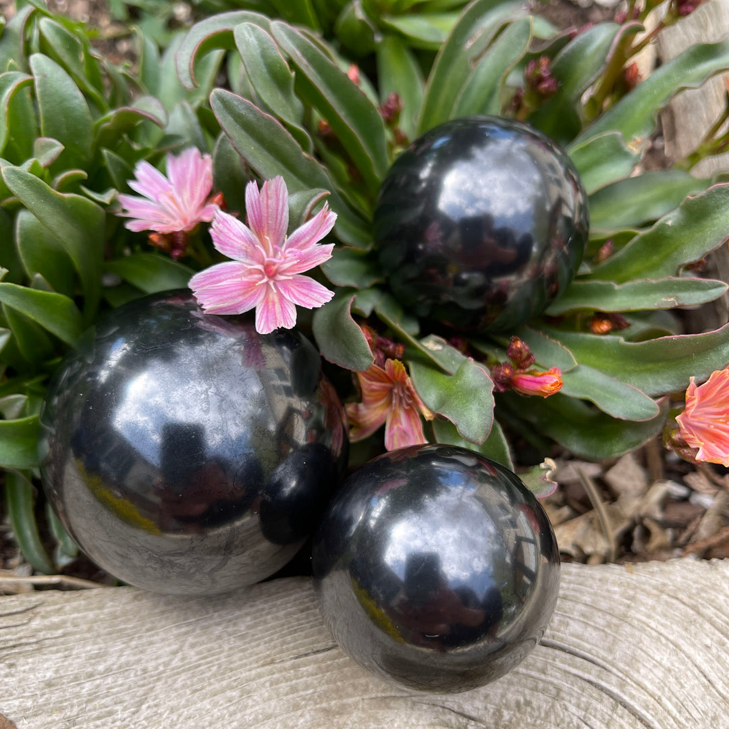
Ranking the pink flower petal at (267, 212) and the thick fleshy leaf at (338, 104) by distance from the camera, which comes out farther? thick fleshy leaf
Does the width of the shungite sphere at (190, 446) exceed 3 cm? yes
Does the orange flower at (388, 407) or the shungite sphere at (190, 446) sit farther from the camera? orange flower
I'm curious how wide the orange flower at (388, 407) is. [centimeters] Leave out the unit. 2.0
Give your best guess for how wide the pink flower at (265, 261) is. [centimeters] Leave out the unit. 2.7
